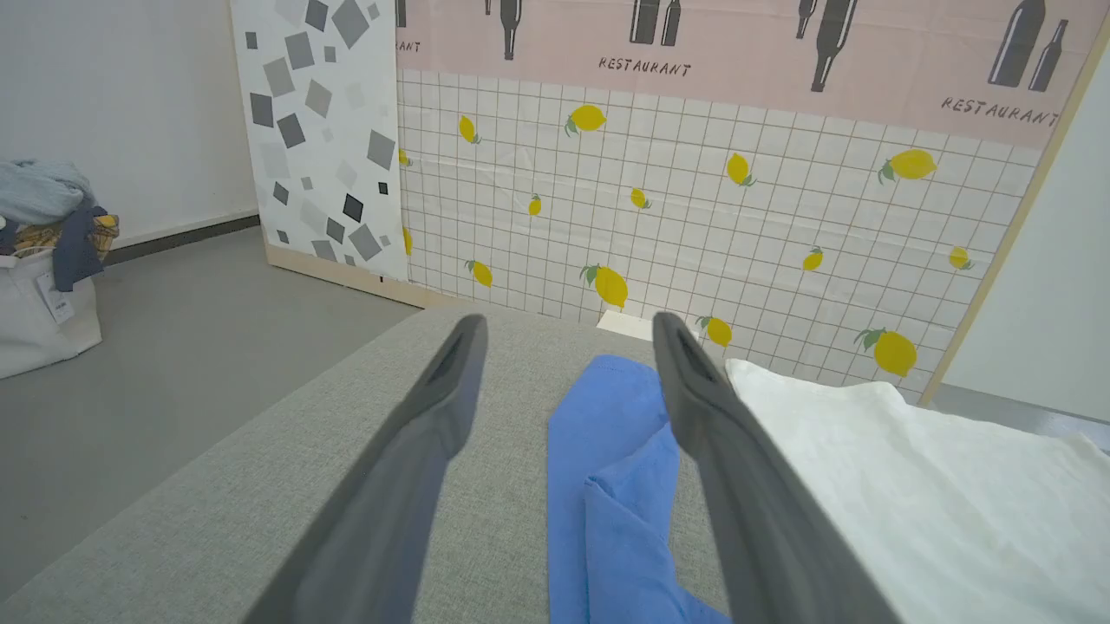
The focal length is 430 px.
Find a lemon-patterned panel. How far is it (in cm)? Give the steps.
Location: (693, 217)
Edges: (401, 186), (983, 275)
Size in the image = sqrt((983 - 401)^2 + (275 - 186)^2) = 589 px
Actual size ≈ 126.7 cm
Depth = focal length * actual size / size in the image = 430 * 126.7 / 589 = 92.5 cm
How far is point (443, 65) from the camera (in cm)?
95.8
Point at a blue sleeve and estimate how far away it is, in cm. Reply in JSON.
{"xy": [606, 468], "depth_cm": 29.4}
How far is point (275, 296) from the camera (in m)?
1.291
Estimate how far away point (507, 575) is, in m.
0.225
